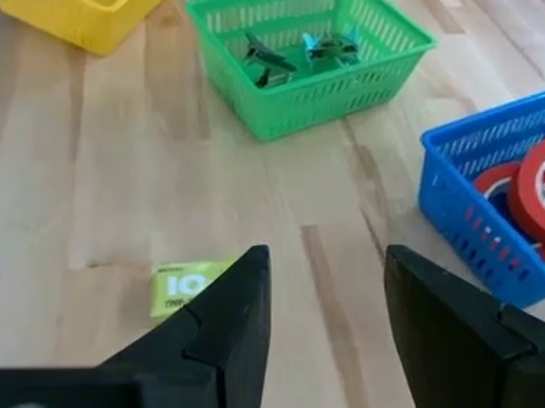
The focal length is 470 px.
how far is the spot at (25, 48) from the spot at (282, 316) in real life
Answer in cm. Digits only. 29.6
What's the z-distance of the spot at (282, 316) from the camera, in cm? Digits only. 25.3
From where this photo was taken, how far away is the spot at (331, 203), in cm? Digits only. 30.3
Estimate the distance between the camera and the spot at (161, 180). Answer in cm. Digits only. 30.2
